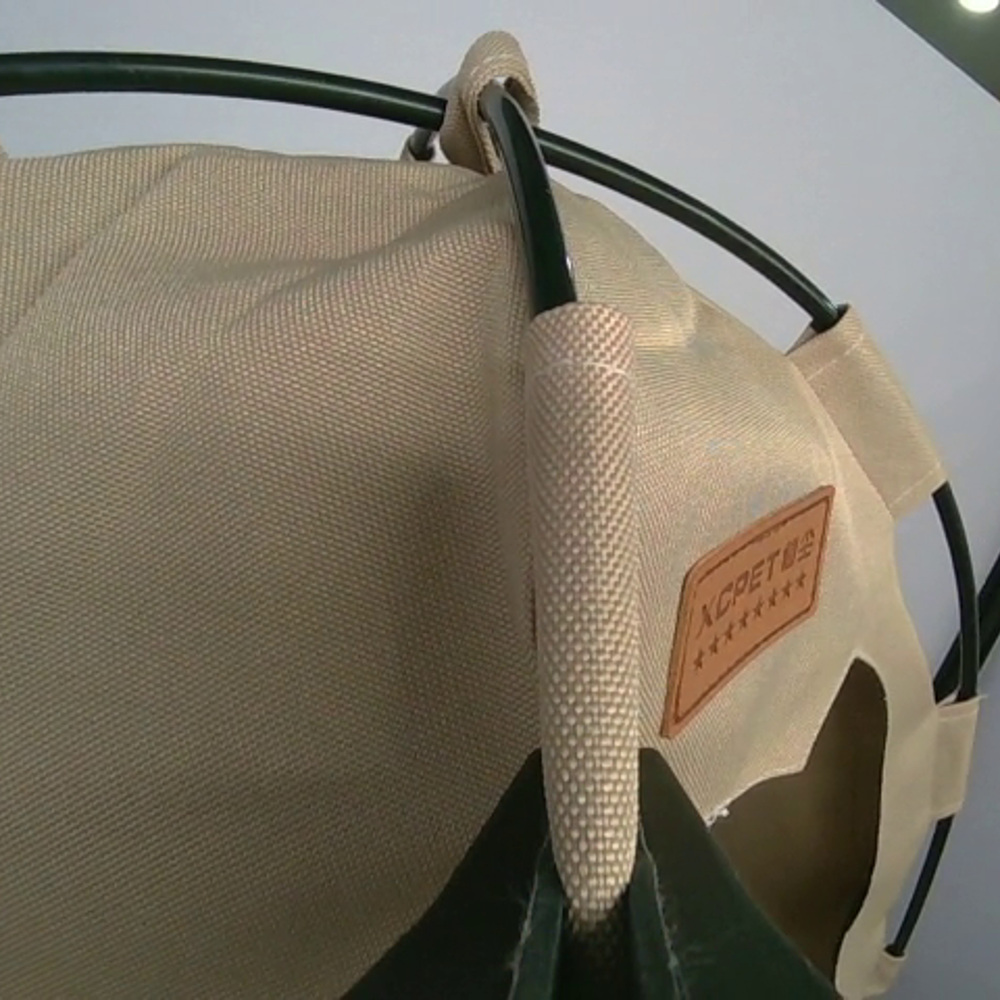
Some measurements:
Q: What's the span of the woven tan sleeve along its longest direction?
A: about 0.055 m
Q: What's the camera depth reading for the woven tan sleeve?
A: about 0.073 m
